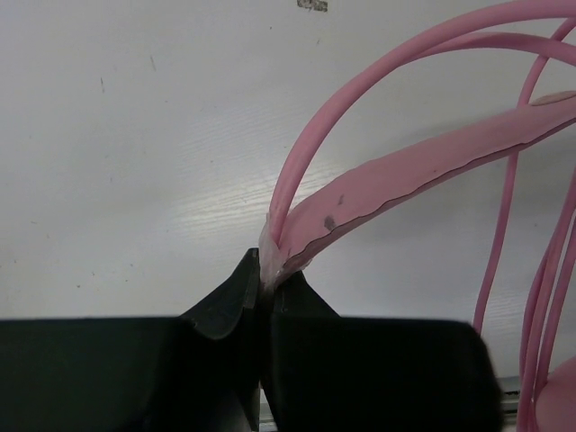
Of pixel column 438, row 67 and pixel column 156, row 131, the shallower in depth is pixel column 438, row 67.
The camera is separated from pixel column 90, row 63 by 38 cm.
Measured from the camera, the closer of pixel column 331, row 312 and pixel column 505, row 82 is pixel column 331, row 312.
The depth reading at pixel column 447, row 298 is 33 cm.
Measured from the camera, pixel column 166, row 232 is 38 cm away.
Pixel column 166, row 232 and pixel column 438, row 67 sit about 31 cm from each other.
